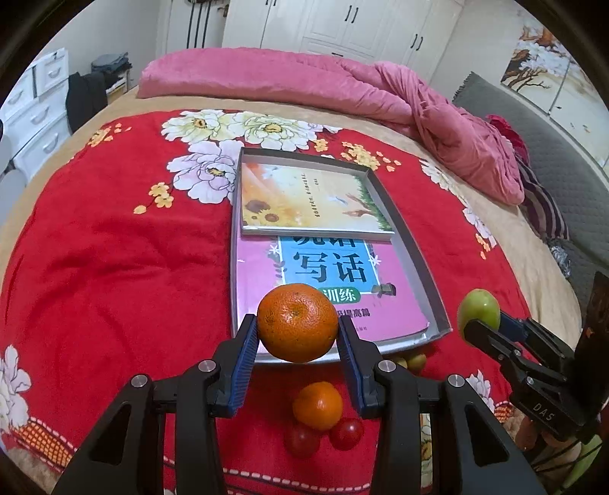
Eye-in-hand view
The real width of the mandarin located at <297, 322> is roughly 0.038 m.
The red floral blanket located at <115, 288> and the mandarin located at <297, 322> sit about 0.207 m from each other.
